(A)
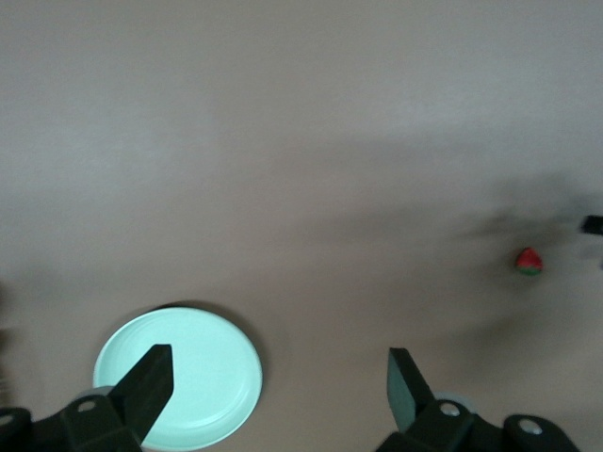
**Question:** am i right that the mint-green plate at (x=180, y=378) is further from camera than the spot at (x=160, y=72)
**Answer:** yes

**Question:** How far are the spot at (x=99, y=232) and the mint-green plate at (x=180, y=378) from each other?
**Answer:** It comes to 20.9 centimeters.

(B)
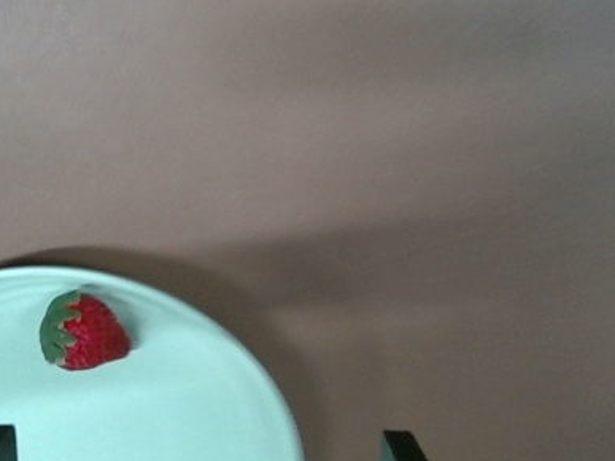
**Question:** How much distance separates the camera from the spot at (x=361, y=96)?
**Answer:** Roughly 23.8 centimeters.

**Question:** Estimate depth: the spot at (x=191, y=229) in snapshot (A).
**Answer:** Depth: 43.4 centimeters.

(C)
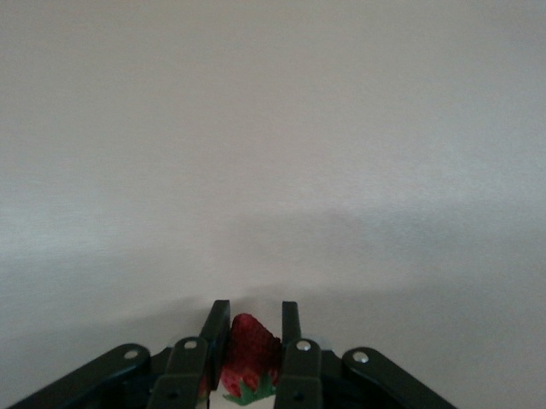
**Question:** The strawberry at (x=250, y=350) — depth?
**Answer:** The camera is 14.1 centimeters from the strawberry at (x=250, y=350).

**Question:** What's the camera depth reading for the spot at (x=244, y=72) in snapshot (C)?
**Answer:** I'd estimate 21.0 centimeters.

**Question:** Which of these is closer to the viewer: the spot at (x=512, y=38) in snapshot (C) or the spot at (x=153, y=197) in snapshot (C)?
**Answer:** The closer one is the spot at (x=153, y=197) in snapshot (C).

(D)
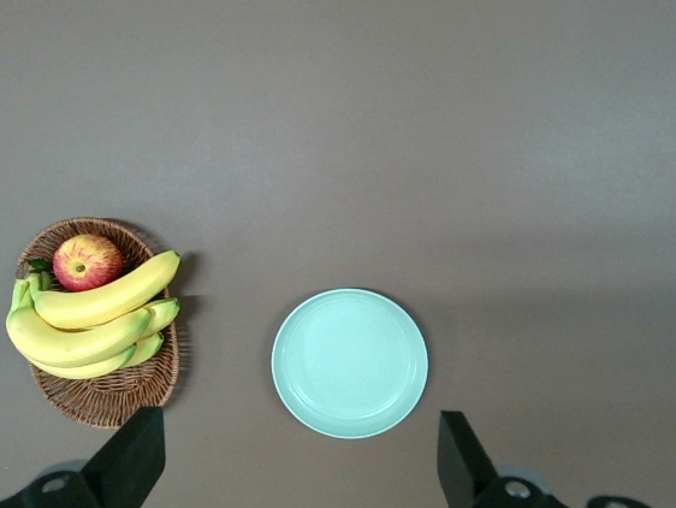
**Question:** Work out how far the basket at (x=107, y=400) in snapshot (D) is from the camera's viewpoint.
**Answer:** Its depth is about 62.4 centimeters.

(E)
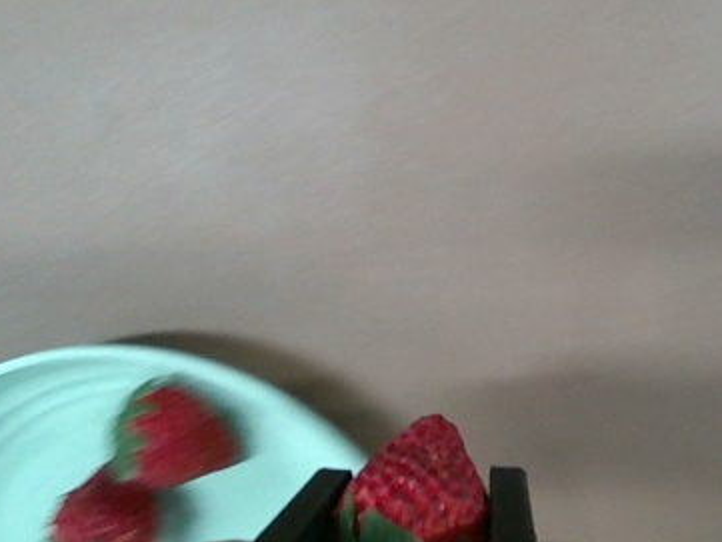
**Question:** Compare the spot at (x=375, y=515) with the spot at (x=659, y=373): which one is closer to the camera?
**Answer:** Going with the spot at (x=375, y=515).

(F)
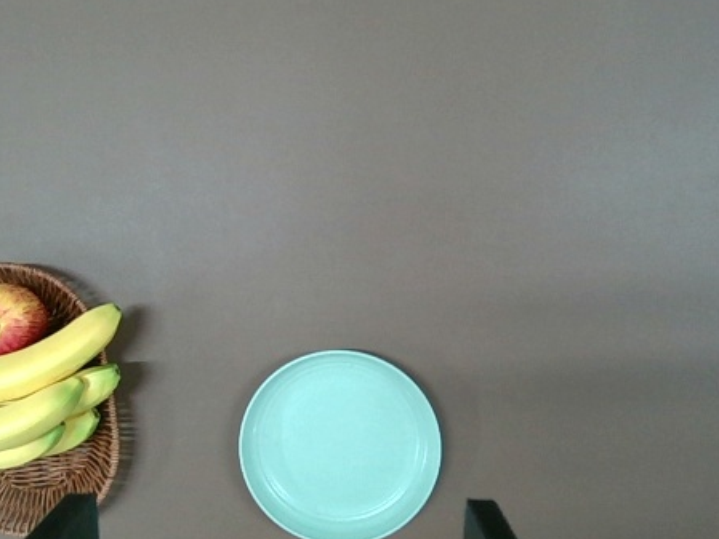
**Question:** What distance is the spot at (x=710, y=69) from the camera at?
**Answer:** It's roughly 61.4 centimeters from the lens.

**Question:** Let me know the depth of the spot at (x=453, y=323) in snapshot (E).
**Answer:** The depth is 23.5 centimeters.

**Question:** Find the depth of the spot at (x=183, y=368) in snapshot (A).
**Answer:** I'd say 46.5 centimeters.

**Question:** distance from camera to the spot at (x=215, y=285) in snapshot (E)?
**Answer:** About 25.0 centimeters from the camera.

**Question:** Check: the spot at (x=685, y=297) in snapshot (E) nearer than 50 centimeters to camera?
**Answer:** yes

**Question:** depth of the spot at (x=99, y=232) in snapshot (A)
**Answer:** 42.1 centimeters.

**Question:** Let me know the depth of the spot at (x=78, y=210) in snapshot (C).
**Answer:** Roughly 18.9 centimeters.

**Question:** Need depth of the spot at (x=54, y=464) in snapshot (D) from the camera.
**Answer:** It's about 65.4 centimeters away.

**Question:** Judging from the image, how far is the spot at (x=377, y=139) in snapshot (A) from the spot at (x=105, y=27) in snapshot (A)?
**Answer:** Estimated: 31.8 centimeters.

